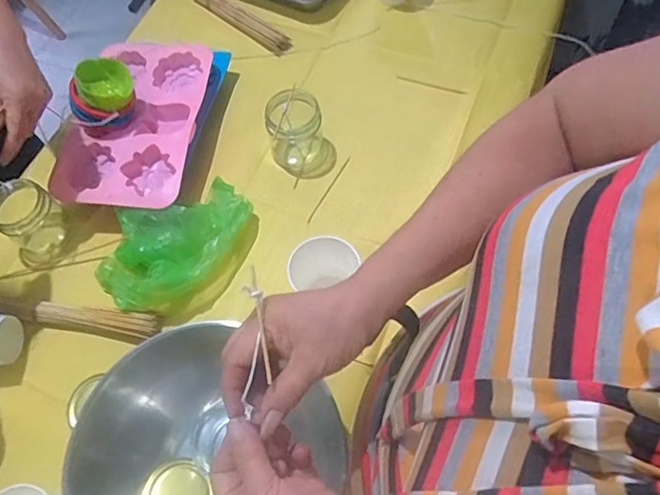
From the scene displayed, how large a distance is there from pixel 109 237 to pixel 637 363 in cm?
59.5

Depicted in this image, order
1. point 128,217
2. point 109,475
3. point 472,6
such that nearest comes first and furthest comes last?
point 109,475
point 128,217
point 472,6

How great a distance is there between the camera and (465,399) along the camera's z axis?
0.786 ft

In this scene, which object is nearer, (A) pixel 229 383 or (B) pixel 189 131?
(A) pixel 229 383

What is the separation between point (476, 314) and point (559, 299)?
4.3 cm

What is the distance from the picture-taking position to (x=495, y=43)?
2.511 ft

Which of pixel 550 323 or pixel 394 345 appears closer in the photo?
pixel 550 323

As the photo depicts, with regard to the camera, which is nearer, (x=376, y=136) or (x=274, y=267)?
(x=274, y=267)

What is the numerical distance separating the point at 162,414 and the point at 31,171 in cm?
40.7

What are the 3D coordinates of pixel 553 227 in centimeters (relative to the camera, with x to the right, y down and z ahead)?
(10.2, -0.9, 24.8)

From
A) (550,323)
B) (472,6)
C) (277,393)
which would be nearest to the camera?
(550,323)

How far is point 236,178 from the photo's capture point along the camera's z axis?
2.194 feet

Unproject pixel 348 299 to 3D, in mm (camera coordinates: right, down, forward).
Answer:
(12, 34, 346)

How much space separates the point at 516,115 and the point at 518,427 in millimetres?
216

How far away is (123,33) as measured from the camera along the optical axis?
1847 millimetres

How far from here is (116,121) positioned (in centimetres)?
64.6

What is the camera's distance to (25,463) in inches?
21.55

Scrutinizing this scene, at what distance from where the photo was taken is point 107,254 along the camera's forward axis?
63.0 centimetres

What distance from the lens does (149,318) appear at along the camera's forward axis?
1.915ft

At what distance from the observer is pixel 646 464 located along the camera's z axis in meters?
0.177

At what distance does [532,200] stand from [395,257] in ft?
0.351

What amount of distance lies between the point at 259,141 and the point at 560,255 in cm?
52.8

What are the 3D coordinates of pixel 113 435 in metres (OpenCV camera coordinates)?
(-0.213, 0.185, 0.502)
